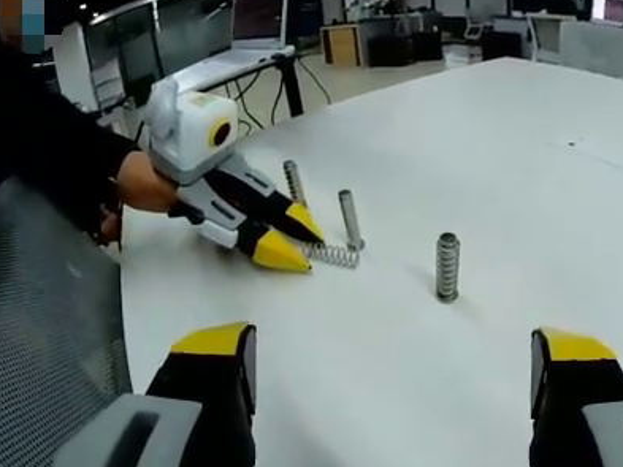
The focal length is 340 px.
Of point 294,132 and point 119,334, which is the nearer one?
point 119,334

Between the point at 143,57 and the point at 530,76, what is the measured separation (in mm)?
6333

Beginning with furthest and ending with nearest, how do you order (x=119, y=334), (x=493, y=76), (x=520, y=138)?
(x=493, y=76)
(x=520, y=138)
(x=119, y=334)

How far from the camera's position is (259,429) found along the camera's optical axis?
18.9 centimetres

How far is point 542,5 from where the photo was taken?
3.197 metres

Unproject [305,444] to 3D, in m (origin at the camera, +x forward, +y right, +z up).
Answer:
(0.176, -0.011, -0.128)

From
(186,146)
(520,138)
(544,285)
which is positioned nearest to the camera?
(544,285)

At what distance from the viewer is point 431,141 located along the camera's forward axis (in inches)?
17.91

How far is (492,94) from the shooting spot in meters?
0.591

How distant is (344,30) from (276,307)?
5271 millimetres

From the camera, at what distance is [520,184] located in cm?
32.2

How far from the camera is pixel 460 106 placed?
0.555m

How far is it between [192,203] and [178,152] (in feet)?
0.147

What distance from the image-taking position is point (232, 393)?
0.112m

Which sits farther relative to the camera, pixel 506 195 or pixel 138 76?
pixel 138 76

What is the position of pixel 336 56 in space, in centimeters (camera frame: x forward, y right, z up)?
(484.4, 31.0, 282.7)

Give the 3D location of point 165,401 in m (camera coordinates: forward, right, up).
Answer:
(0.100, -0.054, -0.059)

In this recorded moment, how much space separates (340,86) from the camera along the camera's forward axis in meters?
3.952

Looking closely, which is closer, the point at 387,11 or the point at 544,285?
the point at 544,285

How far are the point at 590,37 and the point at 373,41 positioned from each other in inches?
167.84

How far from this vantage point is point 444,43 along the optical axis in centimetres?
476.4

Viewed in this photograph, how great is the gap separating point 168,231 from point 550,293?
1.380 ft

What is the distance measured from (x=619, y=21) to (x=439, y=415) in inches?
136.55
